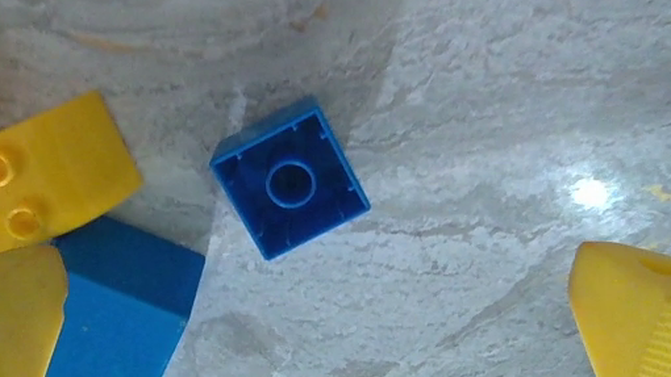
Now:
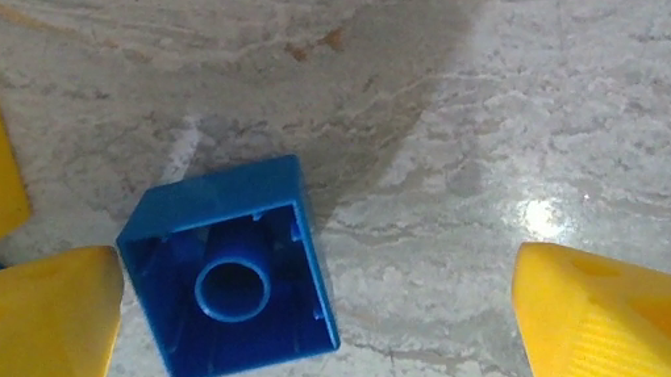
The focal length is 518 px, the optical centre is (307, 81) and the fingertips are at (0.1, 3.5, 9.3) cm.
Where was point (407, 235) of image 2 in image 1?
[406, 139]
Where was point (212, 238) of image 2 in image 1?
[270, 157]
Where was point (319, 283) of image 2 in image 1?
[346, 167]
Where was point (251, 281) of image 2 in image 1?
[302, 177]
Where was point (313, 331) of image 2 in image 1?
[350, 202]
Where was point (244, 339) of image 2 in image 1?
[306, 218]
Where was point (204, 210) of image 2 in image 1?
[261, 136]
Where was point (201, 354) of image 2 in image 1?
[280, 234]
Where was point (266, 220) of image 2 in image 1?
[302, 132]
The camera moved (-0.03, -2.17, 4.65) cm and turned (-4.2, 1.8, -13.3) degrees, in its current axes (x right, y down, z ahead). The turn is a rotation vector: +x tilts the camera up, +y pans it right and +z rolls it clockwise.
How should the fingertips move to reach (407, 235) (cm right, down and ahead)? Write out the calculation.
Match in image 1: (406, 139)
Lens distortion: small
With the camera's turn undone = (406, 139) rotated by (4.2, -1.8, 13.3) degrees = (377, 120)
Parallax in y = 120 - 235 = -115 px
Pixels from centre = 120 - 81 = 39 px
Depth = (focal length × move down - pixels from centre × move ahead) / parallax = (518 × (-2.17) - 39 × 4.65) / (-115) = (-1124.06 - 181.35) / (-115) = -1305.41 / (-115) = 11.4 cm
Right of the camera = (x - centre x) × depth / focal length = (407 - 307) × 11.4 / 518 = 2.2 cm
Down from the camera = (y - centre y) × depth / focal length = (235 - 81) × 11.4 / 518 = 3.4 cm
Offset = (right, down, depth) - fingertips = (2.2, 3.4, 11.4) - (0.1, 3.5, 9.3) = (2.1, -0.1, 2.1) cm
Between the fingers? no
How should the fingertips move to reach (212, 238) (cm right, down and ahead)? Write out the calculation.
Match in image 1: (270, 157)
Lens distortion: small
With the camera's turn undone = (270, 157) rotated by (4.2, -1.8, 13.3) degrees = (242, 107)
Parallax in y = 107 - 238 = -131 px
Pixels from centre = 107 - 81 = 26 px
Depth = (focal length × move down - pixels from centre × move ahead) / parallax = (518 × (-2.17) - 26 × 4.65) / (-131) = (-1124.06 - 120.9) / (-131) = -1244.96 / (-131) = 9.5 cm
Right of the camera = (x - centre x) × depth / focal length = (212 - 307) × 9.5 / 518 = -1.7 cm
Down from the camera = (y - centre y) × depth / focal length = (238 - 81) × 9.5 / 518 = 2.9 cm
Offset = (right, down, depth) - fingertips = (-1.7, 2.9, 9.5) - (0.1, 3.5, 9.3) = (-1.8, -0.6, 0.2) cm
Between the fingers? yes
